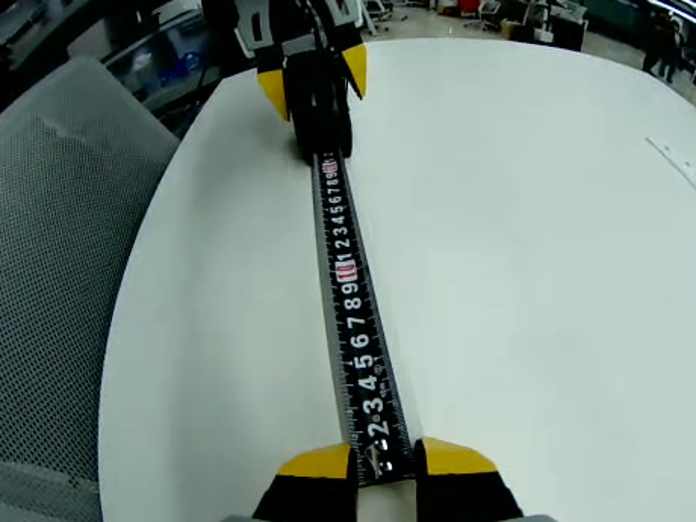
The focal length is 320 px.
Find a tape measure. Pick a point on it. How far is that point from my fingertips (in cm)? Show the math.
Where the fingertips would meet: pixel (399, 440), depth ≈ 12.5 cm
Tape measure: pixel (372, 418), depth ≈ 12.4 cm
Forward = object depth − fingertip depth = 12.4 − 12.5 = -0.1 cm
Right of the fingertips ≈ -1.1 cm
Down from the fingertips ≈ -1.1 cm
Straight-line distance = √(forward² + right² + down²) = √((-0.1)² + (-1.1)² + (-1.1)²) = 1.6 cm
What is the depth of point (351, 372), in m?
0.14
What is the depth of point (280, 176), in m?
0.23
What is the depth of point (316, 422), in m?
0.13
